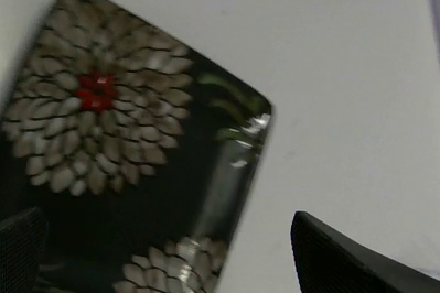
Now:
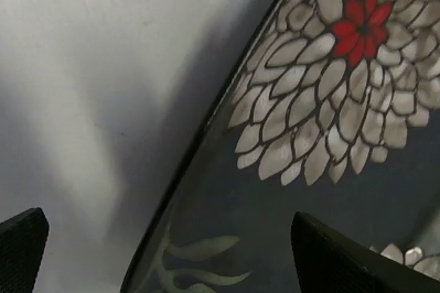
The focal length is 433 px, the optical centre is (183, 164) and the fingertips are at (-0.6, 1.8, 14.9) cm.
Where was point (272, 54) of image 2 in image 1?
[34, 111]
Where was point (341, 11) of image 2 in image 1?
[78, 83]
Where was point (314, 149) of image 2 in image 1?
[91, 169]
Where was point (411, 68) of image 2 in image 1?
[145, 111]
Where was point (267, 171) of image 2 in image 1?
[57, 186]
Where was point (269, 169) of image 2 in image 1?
[59, 185]
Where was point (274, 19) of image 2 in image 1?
[18, 90]
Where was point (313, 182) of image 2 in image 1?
[99, 192]
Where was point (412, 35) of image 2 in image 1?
[137, 91]
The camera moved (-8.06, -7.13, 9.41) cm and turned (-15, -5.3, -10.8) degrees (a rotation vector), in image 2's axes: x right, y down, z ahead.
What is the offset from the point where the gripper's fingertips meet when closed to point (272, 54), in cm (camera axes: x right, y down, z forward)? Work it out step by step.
Same point in image 1: (34, 111)
Lens distortion: small
With the camera's turn undone = (34, 111) rotated by (15, 5.3, 10.8) degrees = (92, -33)
Parallax in x = 92 − 272 = -180 px
Pixels from centre = 92 − 183 = -91 px
Depth = (focal length × move right − pixels from centre × move ahead) ÷ parallax = (433 × (-8.06) − (-91) × 9.41) ÷ (-180) = (-3489.98 − (-856.31)) ÷ (-180) = -2633.67 ÷ (-180) = 14.6 cm
Right of the camera = (x − centre x) × depth ÷ focal length = (272 − 183) × 14.6 ÷ 433 = 3.0 cm
Down from the camera = (y − centre y) × depth ÷ focal length = (54 − 164) × 14.6 ÷ 433 = -3.7 cm
From the fingertips = (right, down, depth) − fingertips = (3.0, -3.7, 14.6) − (-0.6, 1.8, 14.9) = (3.6, -5.5, -0.3) cm
Is that point where the fingertips would close? no
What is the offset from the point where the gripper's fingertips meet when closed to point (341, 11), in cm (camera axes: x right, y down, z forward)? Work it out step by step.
Same point in image 1: (78, 83)
Lens distortion: small
With the camera's turn undone = (78, 83) rotated by (15, 5.3, 10.8) degrees = (141, -57)
Parallax in x = 141 − 341 = -200 px
Pixels from centre = 141 − 183 = -42 px
Depth = (focal length × move right − pixels from centre × move ahead) ÷ parallax = (433 × (-8.06) − (-42) × 9.41) ÷ (-200) = (-3489.98 − (-395.22)) ÷ (-200) = -3094.76 ÷ (-200) = 15.5 cm
Right of the camera = (x − centre x) × depth ÷ focal length = (341 − 183) × 15.5 ÷ 433 = 5.7 cm
Down from the camera = (y − centre y) × depth ÷ focal length = (11 − 164) × 15.5 ÷ 433 = -5.5 cm
From the fingertips = (right, down, depth) − fingertips = (5.7, -5.5, 15.5) − (-0.6, 1.8, 14.9) = (6.3, -7.3, 0.6) cm
Is that point where the fingertips would close? no
